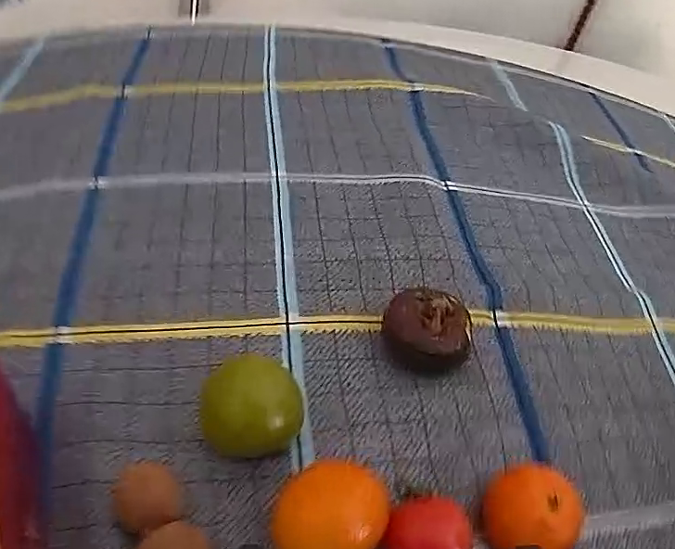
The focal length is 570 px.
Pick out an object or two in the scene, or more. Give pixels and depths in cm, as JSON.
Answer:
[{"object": "red tomato", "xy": [430, 540], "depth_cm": 16.8}, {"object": "green fruit", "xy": [251, 405], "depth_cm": 18.8}, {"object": "dark wrinkled fruit", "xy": [427, 331], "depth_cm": 23.5}]

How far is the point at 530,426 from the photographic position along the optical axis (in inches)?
9.16

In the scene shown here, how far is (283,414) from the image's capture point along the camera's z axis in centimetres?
19.2

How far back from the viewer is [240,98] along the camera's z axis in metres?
0.384

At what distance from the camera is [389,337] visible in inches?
9.49

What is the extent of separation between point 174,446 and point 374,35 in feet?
1.413

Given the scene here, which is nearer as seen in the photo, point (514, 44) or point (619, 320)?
point (619, 320)

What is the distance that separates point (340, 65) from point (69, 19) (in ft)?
1.119

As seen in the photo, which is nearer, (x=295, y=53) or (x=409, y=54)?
(x=295, y=53)

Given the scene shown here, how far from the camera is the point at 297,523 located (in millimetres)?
164

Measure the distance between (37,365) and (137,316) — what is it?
0.163ft

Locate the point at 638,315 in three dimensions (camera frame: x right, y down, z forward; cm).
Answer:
(17.3, 1.7, 29.8)

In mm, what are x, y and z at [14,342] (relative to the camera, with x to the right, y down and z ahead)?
(-144, 22, 224)

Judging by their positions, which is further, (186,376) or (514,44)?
(514,44)

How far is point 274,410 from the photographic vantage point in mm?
190

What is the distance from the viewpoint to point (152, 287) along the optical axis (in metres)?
0.256

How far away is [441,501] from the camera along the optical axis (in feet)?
0.587

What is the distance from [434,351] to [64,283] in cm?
17.4
